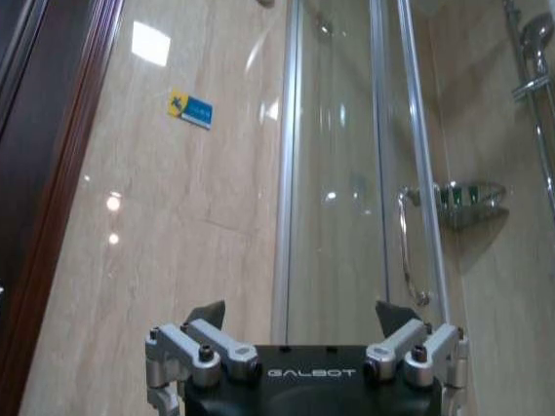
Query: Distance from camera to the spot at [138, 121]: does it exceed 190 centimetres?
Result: No.
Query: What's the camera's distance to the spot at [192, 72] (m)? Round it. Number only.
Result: 0.92
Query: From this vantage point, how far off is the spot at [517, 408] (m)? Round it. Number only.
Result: 1.03
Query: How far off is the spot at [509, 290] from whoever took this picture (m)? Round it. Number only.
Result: 1.11
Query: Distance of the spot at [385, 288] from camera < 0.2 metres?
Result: No.
